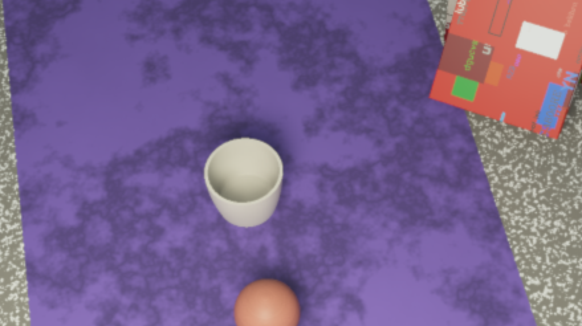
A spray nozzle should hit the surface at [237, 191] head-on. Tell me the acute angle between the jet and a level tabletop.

90 deg

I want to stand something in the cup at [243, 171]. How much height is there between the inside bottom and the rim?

40 mm

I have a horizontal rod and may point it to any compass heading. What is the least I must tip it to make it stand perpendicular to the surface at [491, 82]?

39 deg

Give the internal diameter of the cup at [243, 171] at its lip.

53 mm

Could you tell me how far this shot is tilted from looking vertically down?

32 deg

